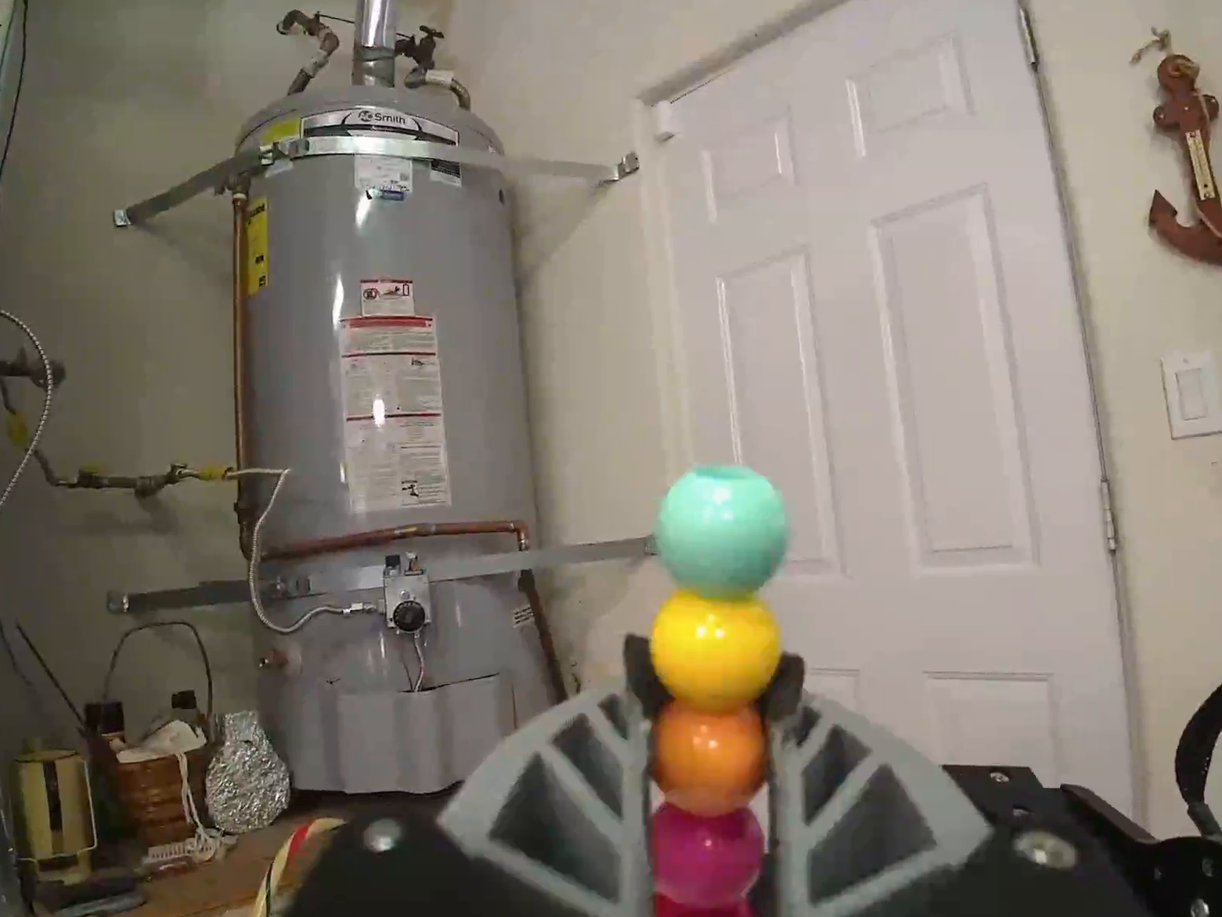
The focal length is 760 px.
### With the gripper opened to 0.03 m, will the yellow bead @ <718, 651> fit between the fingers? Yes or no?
yes

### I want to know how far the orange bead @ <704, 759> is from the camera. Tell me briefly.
The depth is 0.10 m.

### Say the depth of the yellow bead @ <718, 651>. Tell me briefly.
0.09 m.

